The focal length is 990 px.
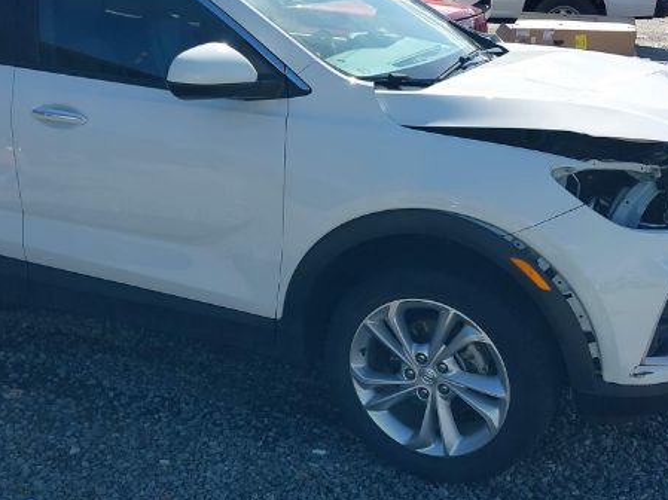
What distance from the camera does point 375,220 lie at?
10.8 feet

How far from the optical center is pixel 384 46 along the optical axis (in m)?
3.89

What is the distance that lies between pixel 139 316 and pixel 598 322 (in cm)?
175

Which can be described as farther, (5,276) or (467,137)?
(5,276)

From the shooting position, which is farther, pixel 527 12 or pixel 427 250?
pixel 527 12

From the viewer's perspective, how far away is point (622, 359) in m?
3.16

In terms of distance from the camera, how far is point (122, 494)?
3462 mm

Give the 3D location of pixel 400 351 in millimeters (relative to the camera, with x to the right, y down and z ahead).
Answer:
(230, 352, 3465)

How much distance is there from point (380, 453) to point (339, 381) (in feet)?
0.95

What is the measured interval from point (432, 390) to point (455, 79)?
1.13m

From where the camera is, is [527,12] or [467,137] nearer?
[467,137]

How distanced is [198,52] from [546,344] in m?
1.50

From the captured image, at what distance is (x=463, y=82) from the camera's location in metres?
3.58

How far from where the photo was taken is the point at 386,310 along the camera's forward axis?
3.43m

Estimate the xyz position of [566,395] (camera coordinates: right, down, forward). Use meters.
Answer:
(0.97, 0.61, 4.24)

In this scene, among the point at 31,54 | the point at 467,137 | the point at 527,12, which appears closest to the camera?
the point at 467,137

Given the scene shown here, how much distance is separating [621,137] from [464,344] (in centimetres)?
84

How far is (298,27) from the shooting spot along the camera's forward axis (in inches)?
144

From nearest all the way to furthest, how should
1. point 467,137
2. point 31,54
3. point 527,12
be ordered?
point 467,137, point 31,54, point 527,12

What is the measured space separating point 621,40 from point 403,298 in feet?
20.6

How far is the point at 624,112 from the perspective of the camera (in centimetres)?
331

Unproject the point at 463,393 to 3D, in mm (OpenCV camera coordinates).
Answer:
(433, 483, 3392)

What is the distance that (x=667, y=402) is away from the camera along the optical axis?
3.25 metres
